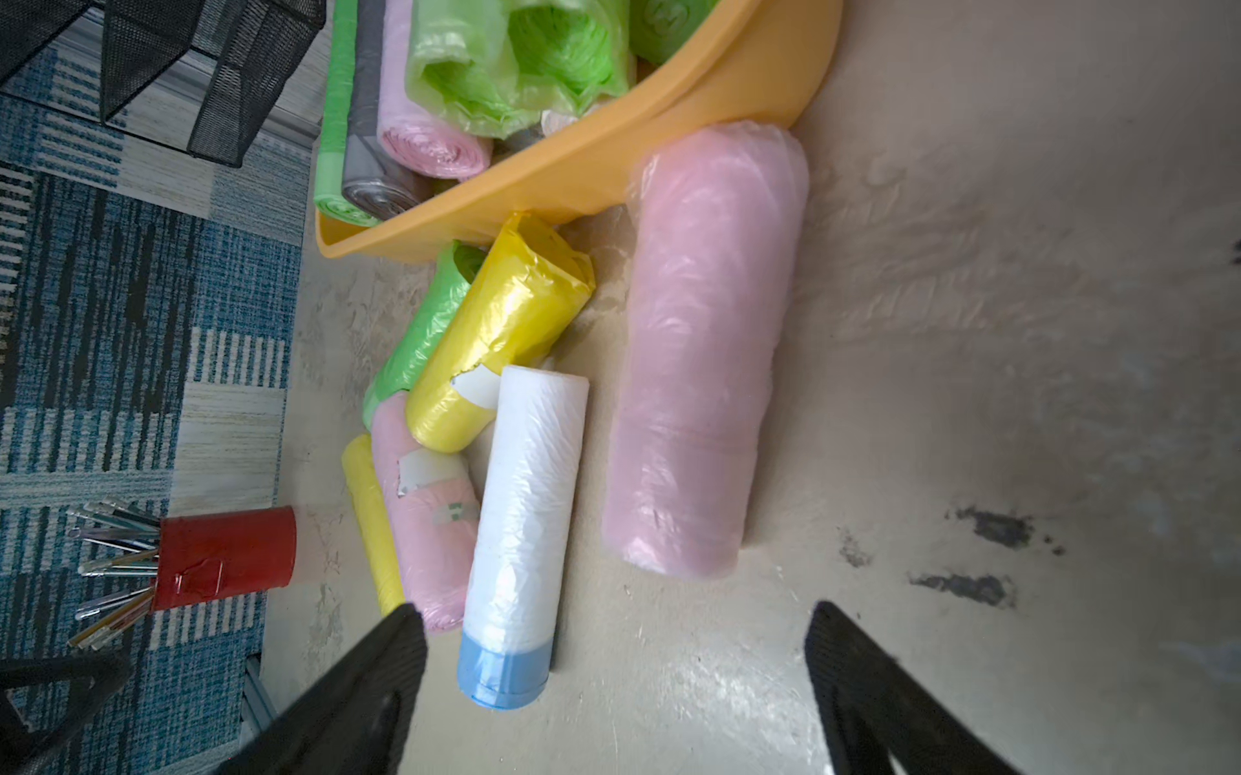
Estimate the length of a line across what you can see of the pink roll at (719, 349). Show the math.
True size ≈ 4.8 cm
Endpoints: (629, 333), (771, 359)
Size in pixels = √((771 − 629)² + (359 − 333)²) = 144 px
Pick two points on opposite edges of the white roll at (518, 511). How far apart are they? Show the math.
True size ≈ 4.1 cm
Endpoints: (482, 506), (569, 519)
Size in pixels = √((569 − 482)² + (519 − 506)²) = 88 px
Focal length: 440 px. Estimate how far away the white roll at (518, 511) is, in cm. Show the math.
Depth = focal length × true size / size in pixels = 440 × 4.1 / 88 = 20.5 cm
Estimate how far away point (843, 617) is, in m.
0.087
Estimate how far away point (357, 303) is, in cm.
45.8
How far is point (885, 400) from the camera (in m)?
0.140
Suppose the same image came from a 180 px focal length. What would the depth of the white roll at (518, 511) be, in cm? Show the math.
Depth = focal length × true size / size in pixels = 180 × 4.1 / 88 = 8.4 cm
